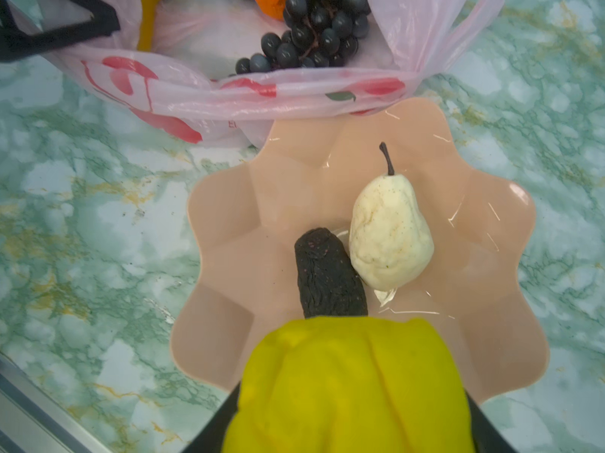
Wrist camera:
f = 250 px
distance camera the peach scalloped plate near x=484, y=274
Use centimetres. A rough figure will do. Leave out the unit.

18

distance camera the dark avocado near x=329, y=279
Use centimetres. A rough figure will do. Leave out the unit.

17

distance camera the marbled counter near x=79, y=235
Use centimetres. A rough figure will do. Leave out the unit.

27

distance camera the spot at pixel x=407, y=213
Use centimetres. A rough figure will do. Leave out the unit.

15

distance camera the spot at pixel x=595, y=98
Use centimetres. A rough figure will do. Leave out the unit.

22

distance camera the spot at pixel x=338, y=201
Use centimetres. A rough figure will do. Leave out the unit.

23

